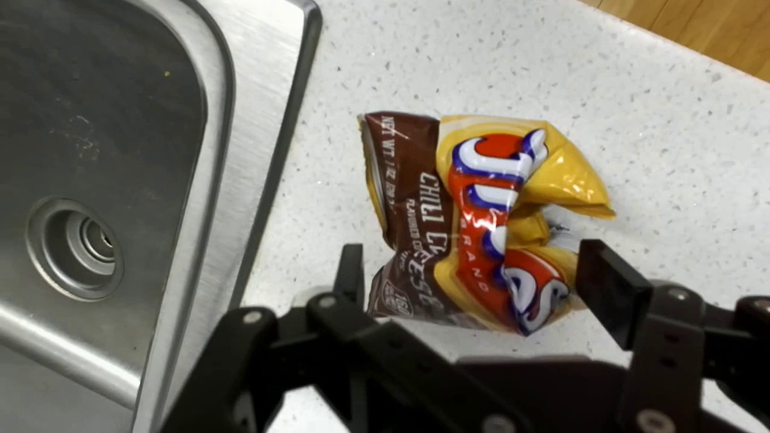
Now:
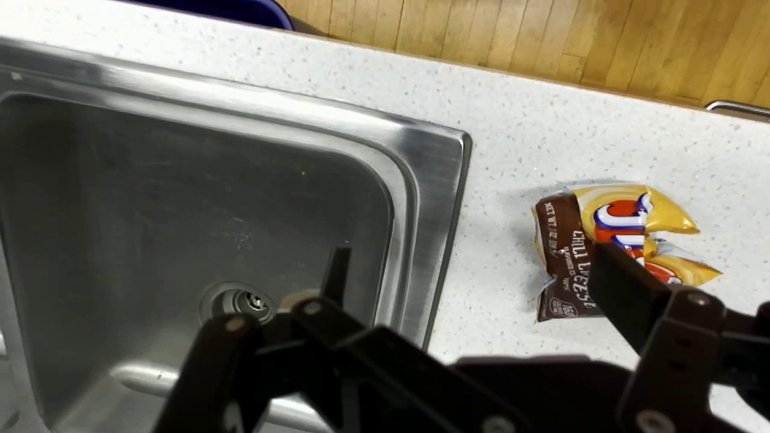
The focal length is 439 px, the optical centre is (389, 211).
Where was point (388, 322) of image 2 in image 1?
[185, 277]
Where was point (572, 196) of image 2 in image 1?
[435, 121]
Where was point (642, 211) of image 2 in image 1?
[526, 155]
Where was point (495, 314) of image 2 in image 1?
hidden
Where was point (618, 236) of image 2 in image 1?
[478, 186]
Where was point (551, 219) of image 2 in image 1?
[387, 143]
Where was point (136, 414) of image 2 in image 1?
out of view
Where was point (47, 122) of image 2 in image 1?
out of view
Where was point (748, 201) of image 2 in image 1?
[706, 202]
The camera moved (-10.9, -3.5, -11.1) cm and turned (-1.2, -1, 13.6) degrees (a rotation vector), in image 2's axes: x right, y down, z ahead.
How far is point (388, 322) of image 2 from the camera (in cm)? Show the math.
In image 1: (185, 277)
Lens distortion: small
With the camera's turn undone = (185, 277) rotated by (1.2, 1, -13.6) degrees = (215, 312)
Shift in x = 215 − 388 = -173 px
Pixels from centre = 215 − 389 = -174 px
Depth = (focal length × move right − pixels from centre × move ahead) / shift = (439 × (-10.9) − (-174) × (-11.1)) / (-173) = (-4785.1 − 1931.4) / (-173) = -6716.5 / (-173) = 38.8 cm
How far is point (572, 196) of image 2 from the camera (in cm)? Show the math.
In image 1: (435, 121)
Lens distortion: small
With the camera's turn undone = (435, 121) rotated by (1.2, 1, -13.6) degrees = (419, 102)
Shift in x = 419 − 572 = -153 px
Pixels from centre = 419 − 389 = 30 px
Depth = (focal length × move right − pixels from centre × move ahead) / shift = (439 × (-10.9) − 30 × (-11.1)) / (-153) = (-4785.1 − (-333)) / (-153) = -4452.1 / (-153) = 29.1 cm
